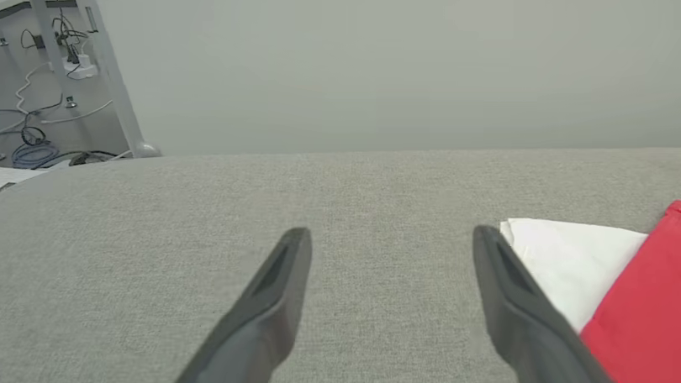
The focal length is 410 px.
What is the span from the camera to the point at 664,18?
0.55m

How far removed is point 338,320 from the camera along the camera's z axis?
0.25 metres

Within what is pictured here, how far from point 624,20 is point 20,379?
75.3 centimetres

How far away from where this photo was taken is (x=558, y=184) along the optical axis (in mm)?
367

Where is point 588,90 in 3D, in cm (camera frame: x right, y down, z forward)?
(39.0, -16.0, 61.7)

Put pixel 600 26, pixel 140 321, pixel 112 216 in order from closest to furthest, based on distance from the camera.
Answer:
pixel 140 321 → pixel 112 216 → pixel 600 26

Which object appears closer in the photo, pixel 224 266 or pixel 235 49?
pixel 224 266

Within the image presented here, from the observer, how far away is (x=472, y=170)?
15.80 inches

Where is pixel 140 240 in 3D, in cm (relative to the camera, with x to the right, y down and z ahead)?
(-15.2, 3.8, 32.4)

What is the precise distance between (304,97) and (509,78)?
31.4cm

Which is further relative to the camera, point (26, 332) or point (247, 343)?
point (26, 332)

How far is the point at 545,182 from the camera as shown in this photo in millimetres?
370

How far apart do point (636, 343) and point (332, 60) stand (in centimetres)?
51.7

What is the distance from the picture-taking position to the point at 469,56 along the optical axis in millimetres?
598

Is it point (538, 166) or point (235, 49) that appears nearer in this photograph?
point (538, 166)

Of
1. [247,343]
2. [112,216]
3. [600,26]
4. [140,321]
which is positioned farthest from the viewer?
[600,26]

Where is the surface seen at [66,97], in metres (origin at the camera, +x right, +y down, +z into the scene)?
(-0.934, -0.320, 1.477)

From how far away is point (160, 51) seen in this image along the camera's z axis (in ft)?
2.03

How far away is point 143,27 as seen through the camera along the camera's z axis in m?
0.60

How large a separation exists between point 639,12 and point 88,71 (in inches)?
72.36

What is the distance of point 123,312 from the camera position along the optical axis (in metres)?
0.27

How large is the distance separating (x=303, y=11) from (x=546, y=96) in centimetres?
38.9

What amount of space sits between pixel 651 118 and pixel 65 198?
81.8cm
